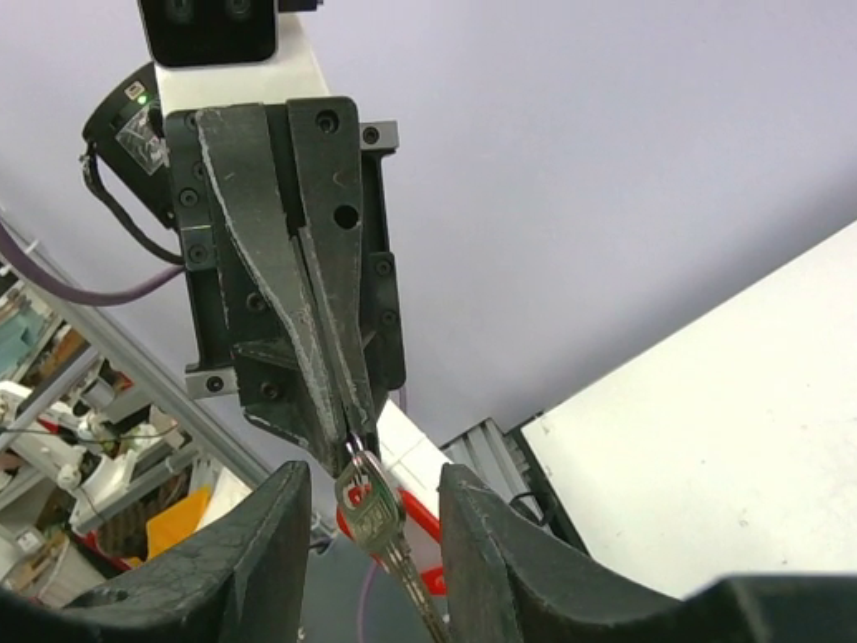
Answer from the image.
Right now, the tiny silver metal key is 1.0 centimeters from the gripper tips.
